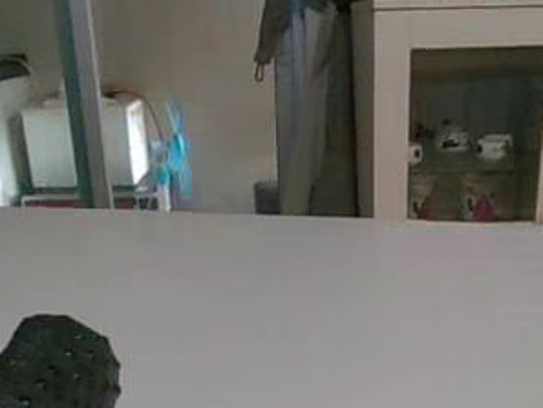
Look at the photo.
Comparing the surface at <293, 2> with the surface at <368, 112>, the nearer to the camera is the surface at <368, 112>.
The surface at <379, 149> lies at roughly 1.24 m from the camera.
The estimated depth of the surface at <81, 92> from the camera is 1.63 m.
